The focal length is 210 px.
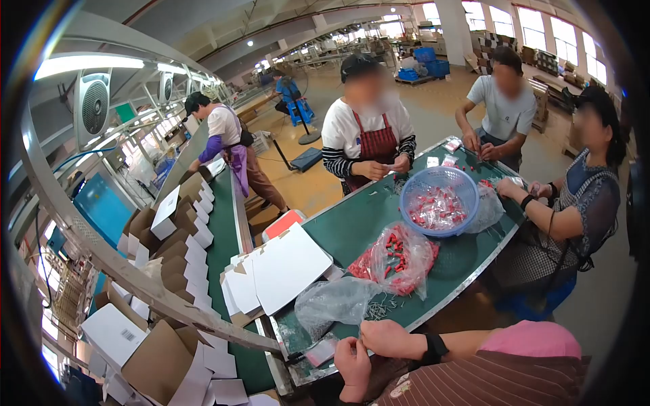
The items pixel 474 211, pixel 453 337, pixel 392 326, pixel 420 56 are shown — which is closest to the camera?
pixel 453 337

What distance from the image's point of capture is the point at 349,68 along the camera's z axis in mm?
629

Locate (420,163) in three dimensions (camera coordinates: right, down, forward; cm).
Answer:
(45.1, -21.9, 91.2)

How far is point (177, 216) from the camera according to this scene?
3.187 ft

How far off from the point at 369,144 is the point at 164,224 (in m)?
1.12

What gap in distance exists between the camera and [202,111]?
1.30 meters

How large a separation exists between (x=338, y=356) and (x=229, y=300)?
52.7 centimetres

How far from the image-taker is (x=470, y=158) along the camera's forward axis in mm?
823

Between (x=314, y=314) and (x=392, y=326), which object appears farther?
(x=314, y=314)

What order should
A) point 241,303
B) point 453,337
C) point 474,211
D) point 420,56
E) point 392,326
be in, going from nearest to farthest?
point 453,337, point 392,326, point 474,211, point 241,303, point 420,56

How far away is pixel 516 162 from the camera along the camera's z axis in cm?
88.3

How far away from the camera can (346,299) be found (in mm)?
599

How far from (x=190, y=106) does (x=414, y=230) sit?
1732 mm

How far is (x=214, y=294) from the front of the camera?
0.76m

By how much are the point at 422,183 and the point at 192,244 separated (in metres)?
1.08

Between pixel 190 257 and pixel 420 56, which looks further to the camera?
pixel 420 56

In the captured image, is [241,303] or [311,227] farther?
[311,227]

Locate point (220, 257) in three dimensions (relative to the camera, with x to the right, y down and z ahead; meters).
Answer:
(-0.549, 0.252, 0.967)

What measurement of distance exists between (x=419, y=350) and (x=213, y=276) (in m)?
0.89

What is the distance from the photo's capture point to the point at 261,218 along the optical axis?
90.10 inches

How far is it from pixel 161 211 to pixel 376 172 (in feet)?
3.65

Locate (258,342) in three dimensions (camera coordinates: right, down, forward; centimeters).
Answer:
(-19.2, 38.0, 48.0)

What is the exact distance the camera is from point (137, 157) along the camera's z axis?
1.55 metres
